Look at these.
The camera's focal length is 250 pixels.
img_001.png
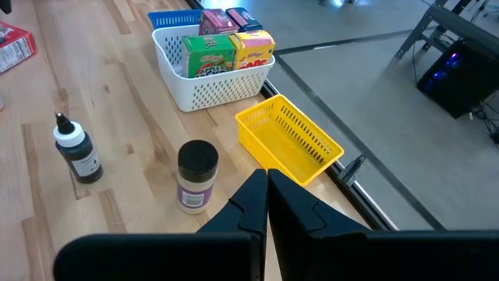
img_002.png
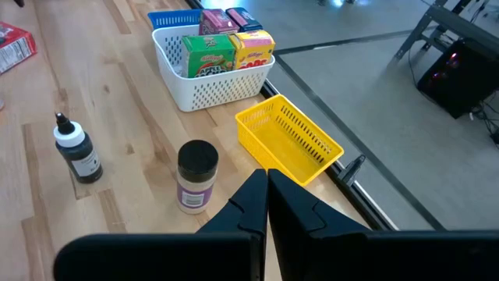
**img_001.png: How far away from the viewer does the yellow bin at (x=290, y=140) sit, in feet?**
1.5ft.

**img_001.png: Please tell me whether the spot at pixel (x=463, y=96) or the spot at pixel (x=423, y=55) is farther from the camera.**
The spot at pixel (x=423, y=55).

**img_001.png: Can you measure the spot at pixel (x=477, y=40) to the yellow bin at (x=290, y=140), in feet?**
7.5ft.

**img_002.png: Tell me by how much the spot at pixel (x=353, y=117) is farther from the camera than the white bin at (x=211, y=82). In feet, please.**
4.7ft.

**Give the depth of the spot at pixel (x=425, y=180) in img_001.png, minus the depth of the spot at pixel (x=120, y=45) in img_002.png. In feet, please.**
3.5ft.

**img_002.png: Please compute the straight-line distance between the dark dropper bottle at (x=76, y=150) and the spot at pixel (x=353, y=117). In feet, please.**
6.0ft.

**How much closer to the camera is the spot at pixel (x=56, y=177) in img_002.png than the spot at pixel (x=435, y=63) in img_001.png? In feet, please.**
5.8ft.

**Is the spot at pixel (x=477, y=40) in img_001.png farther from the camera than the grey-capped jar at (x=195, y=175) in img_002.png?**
Yep.

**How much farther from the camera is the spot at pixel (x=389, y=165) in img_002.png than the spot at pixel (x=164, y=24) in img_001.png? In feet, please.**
3.6ft.

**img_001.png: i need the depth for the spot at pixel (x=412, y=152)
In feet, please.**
5.7ft.

